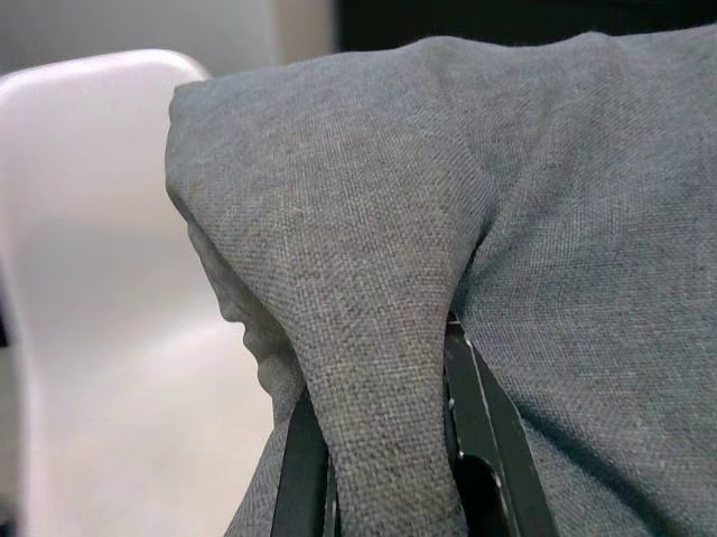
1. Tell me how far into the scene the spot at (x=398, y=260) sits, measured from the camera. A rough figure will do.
Approximately 0.08 m
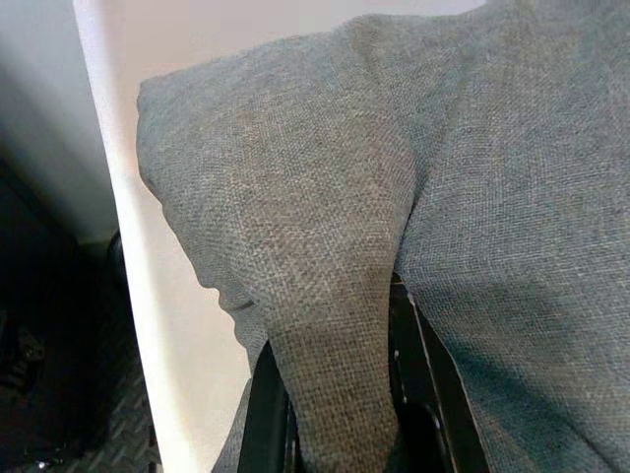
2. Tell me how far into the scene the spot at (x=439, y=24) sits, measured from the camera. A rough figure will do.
Approximately 0.14 m
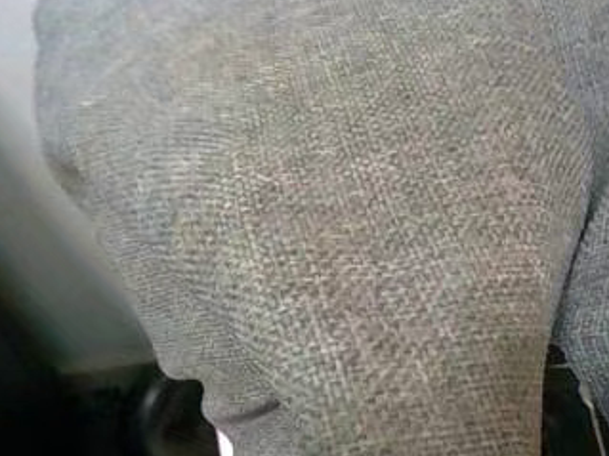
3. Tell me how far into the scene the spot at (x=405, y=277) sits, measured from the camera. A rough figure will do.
Approximately 0.07 m
